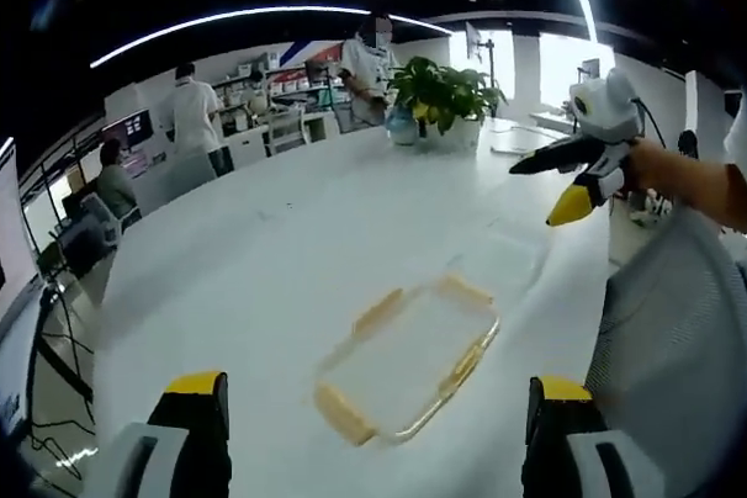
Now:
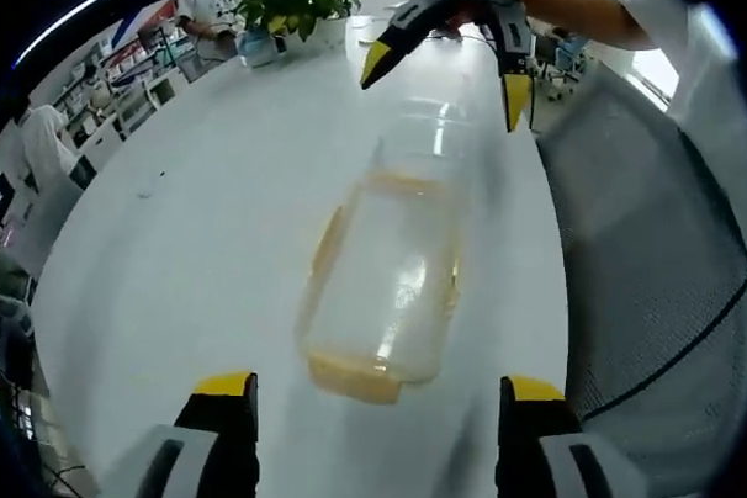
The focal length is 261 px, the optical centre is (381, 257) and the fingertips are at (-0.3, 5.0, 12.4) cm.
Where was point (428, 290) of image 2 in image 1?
[436, 377]
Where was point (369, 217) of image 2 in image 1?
[423, 310]
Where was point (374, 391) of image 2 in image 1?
[350, 429]
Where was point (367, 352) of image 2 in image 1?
[361, 399]
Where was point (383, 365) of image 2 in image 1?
[366, 412]
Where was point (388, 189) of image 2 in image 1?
[450, 293]
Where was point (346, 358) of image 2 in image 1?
[345, 397]
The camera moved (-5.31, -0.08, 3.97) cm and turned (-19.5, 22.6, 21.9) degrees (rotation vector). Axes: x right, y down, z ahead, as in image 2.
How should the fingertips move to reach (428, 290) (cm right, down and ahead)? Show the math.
In image 1: (436, 377)
Lens distortion: too large to triangulate
Depth by eye ≈ 19.8 cm
Right of the camera = (x - centre x) × depth / focal length = (428 - 381) × 19.8 / 261 = 3.6 cm
Down from the camera = (y - centre y) × depth / focal length = (290 - 257) × 19.8 / 261 = 2.5 cm
Offset = (right, down, depth) - fingertips = (3.6, 2.5, 19.8) - (-0.3, 5.0, 12.4) = (3.9, -2.5, 7.4) cm
Is that point where the fingertips would close? no
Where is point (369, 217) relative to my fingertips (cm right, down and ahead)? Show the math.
In image 1: (423, 310)
Lens distortion: small
Corrected for the turn = (423, 310) rotated by (19.5, -22.6, -21.9) degrees = (320, 222)
Shift in x = 320 - 369 = -49 px
Pixels from centre = 320 - 381 = -61 px
Depth = (focal length × move right - pixels from centre × move ahead) / shift = (261 × (-5.31) - (-61) × 3.97) / (-49) = (-1385.91 - (-242.17)) / (-49) = -1143.74 / (-49) = 23.3 cm
Right of the camera = (x - centre x) × depth / focal length = (369 - 381) × 23.3 / 261 = -1.1 cm
Down from the camera = (y - centre y) × depth / focal length = (217 - 257) × 23.3 / 261 = -3.6 cm
Offset = (right, down, depth) - fingertips = (-1.1, -3.6, 23.3) - (-0.3, 5.0, 12.4) = (-0.8, -8.6, 10.9) cm
Is that point where the fingertips would close? no
